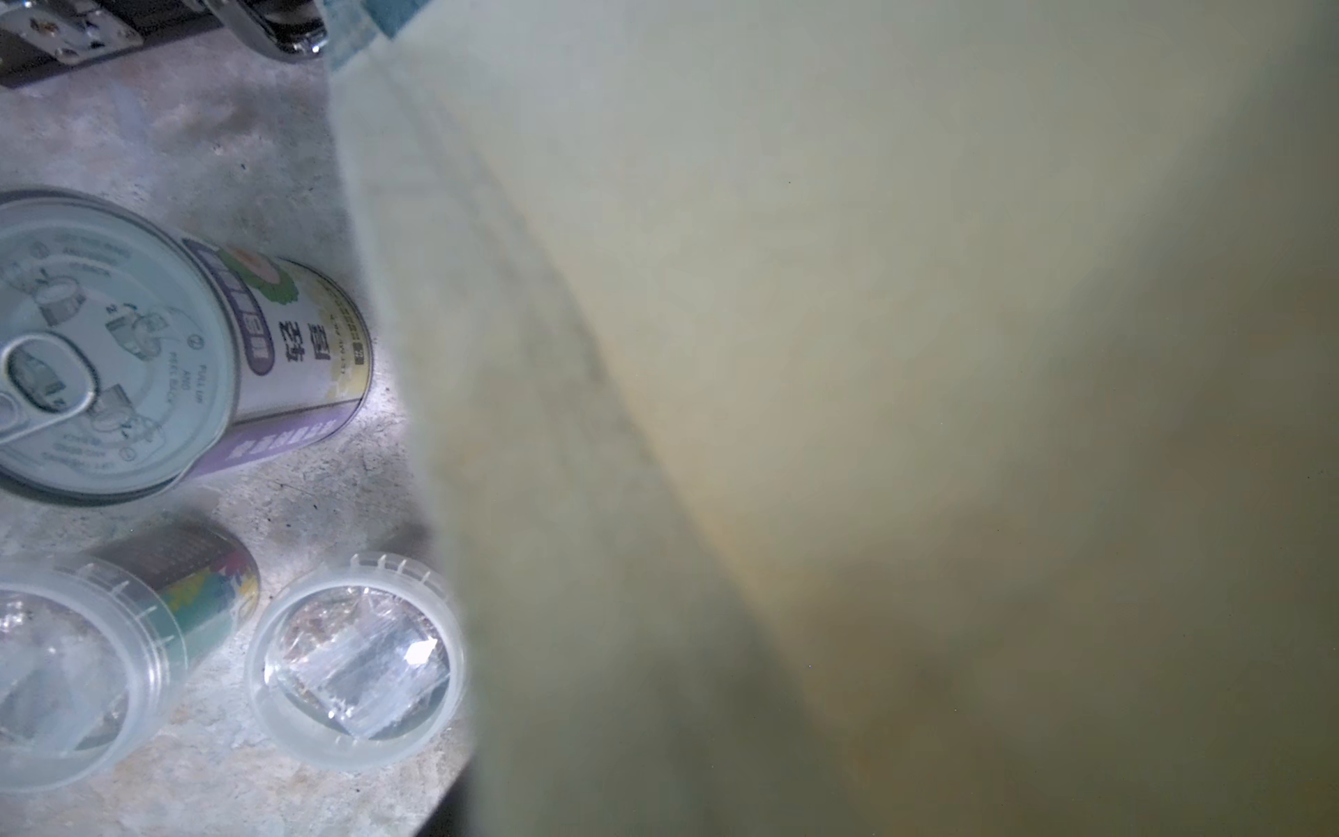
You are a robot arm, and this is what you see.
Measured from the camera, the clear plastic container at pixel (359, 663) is 161mm away.
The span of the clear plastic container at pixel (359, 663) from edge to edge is 71mm.
